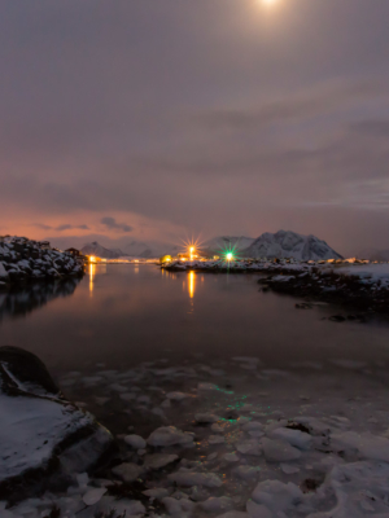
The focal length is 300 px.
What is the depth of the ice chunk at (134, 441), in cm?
385.0
